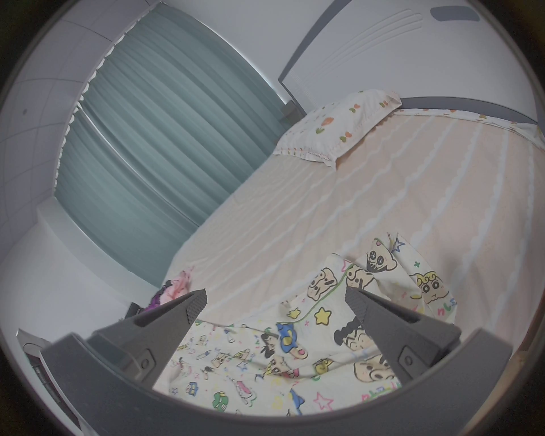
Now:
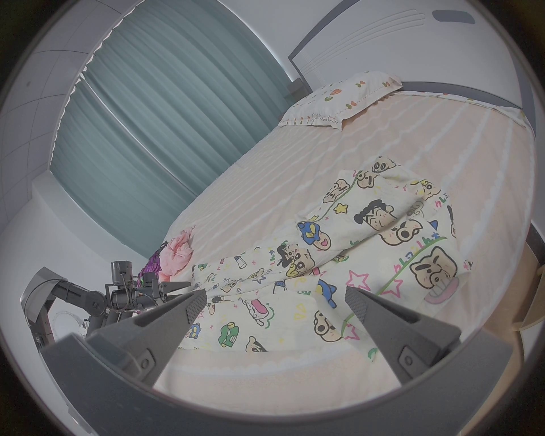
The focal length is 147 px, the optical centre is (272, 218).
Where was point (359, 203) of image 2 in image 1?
[343, 314]
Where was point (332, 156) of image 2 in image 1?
[325, 212]
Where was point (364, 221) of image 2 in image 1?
[344, 344]
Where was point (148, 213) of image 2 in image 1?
[151, 243]
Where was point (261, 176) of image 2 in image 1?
[254, 222]
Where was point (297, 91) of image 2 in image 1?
[291, 114]
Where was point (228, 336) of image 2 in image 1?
[220, 402]
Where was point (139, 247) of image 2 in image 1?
[146, 274]
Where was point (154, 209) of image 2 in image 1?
[157, 239]
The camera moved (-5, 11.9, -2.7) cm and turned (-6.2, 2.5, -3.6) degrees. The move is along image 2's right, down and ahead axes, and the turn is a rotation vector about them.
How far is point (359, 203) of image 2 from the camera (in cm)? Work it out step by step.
In image 1: (343, 314)
Lens distortion: too large to triangulate
Estimated depth ≈ 18.3 cm
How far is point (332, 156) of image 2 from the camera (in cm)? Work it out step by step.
In image 1: (325, 212)
Lens distortion: too large to triangulate
Estimated depth ≈ 35.1 cm
